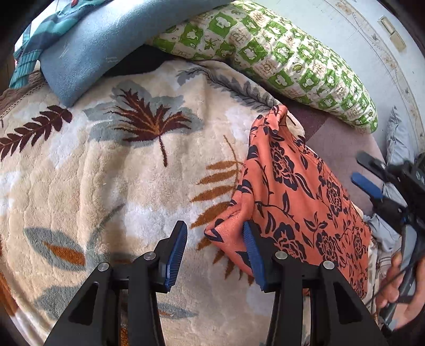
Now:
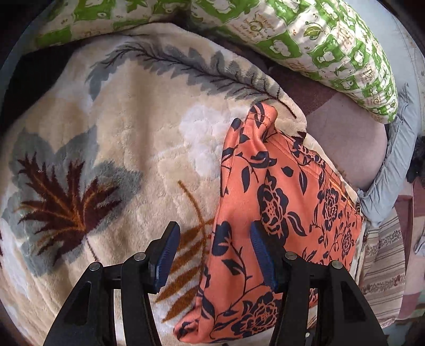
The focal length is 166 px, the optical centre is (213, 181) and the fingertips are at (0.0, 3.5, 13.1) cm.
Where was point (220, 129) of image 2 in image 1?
[247, 123]
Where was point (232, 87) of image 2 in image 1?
[254, 104]
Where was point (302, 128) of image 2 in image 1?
[301, 134]
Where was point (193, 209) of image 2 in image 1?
[231, 152]
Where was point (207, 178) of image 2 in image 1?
[240, 140]
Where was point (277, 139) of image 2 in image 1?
[285, 129]
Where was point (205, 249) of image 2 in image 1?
[237, 177]
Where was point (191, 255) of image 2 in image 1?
[227, 176]
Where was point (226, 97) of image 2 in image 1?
[251, 109]
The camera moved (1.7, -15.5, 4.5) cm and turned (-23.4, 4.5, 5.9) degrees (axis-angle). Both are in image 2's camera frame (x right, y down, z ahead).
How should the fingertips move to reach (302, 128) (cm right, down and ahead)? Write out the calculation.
In image 1: (301, 134)
Lens distortion: significant, but it mostly cancels in the depth
With the camera's turn undone = (301, 134) rotated by (23.4, -4.5, -5.9) degrees = (294, 39)
Disparity in y = 39 - 128 = -89 px
Pixels from centre = 39 - 181 = -142 px
Depth = (focal length * move down - pixels from centre * move ahead) / disparity = (166 * (-15.5) - (-142) * 4.5) / (-89) = (-2573 - (-639)) / (-89) = -1934 / (-89) = 21.7 cm
Right of the camera ≈ 13.5 cm
Down from the camera ≈ -8.0 cm
From the fingertips = (right, down, depth) - fingertips = (13.5, -8.0, 21.7) - (0.0, 3.5, 13.1) = (13.5, -11.5, 8.6) cm
Would the fingertips close on that exact spot? no
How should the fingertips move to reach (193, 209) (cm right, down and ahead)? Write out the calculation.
In image 1: (231, 152)
Lens distortion: small
With the camera's turn undone = (231, 152) rotated by (23.4, -4.5, -5.9) degrees = (212, 71)
Disparity in y = 71 - 209 = -138 px
Pixels from centre = 71 - 181 = -110 px
Depth = (focal length * move down - pixels from centre * move ahead) / disparity = (166 * (-15.5) - (-110) * 4.5) / (-138) = (-2573 - (-495)) / (-138) = -2078 / (-138) = 15.1 cm
Right of the camera = (x - centre x) * depth / focal length = (193 - 213) * 15.1 / 166 = -1.8 cm
Down from the camera = (y - centre y) * depth / focal length = (209 - 181) * 15.1 / 166 = 2.5 cm
From the fingertips = (right, down, depth) - fingertips = (-1.8, 2.5, 15.1) - (0.0, 3.5, 13.1) = (-1.8, -1.0, 2.0) cm
Would the fingertips close on that exact spot? no
